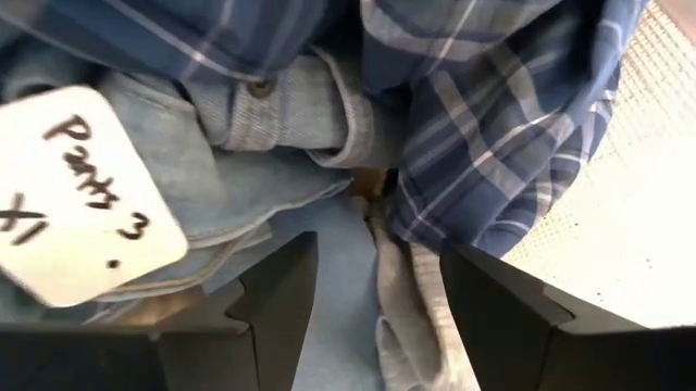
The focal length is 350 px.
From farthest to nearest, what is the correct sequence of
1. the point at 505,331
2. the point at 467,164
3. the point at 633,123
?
the point at 633,123
the point at 467,164
the point at 505,331

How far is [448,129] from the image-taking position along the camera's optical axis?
10.2cm

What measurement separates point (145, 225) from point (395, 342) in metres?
0.107

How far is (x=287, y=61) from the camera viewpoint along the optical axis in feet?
0.310

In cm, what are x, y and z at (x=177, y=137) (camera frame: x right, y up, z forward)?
(-4.5, 1.6, 9.4)

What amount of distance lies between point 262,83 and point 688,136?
21.6cm

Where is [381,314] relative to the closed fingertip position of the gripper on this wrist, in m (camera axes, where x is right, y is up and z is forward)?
(0.006, -0.034, 0.047)

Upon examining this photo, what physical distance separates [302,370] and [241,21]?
122 millimetres

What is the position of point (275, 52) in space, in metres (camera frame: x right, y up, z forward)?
(-0.017, 0.036, 0.087)

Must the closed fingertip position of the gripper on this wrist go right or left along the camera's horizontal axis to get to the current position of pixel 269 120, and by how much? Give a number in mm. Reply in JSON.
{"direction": "left", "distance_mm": 33}

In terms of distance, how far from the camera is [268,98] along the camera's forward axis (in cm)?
10.4

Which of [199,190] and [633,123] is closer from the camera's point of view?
[199,190]

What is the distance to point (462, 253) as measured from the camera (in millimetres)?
89

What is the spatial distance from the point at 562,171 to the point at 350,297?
0.350 feet

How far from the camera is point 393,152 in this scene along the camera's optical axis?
0.138 meters

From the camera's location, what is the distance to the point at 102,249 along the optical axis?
90mm

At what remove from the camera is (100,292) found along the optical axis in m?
0.094

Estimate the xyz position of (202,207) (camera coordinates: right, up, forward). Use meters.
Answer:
(-0.046, -0.004, 0.115)

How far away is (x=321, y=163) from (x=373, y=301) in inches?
2.90

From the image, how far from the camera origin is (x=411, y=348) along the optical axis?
13.4 centimetres

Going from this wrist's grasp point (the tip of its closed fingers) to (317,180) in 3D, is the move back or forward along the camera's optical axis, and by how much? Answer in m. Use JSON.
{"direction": "forward", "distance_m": 0.052}

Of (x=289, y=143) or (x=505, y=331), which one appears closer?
(x=505, y=331)

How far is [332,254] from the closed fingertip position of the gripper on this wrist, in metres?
0.065

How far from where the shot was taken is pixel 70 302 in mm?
91

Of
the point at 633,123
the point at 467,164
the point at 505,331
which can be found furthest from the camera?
the point at 633,123

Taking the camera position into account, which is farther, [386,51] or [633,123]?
[633,123]

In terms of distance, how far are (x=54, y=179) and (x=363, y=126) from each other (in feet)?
0.280
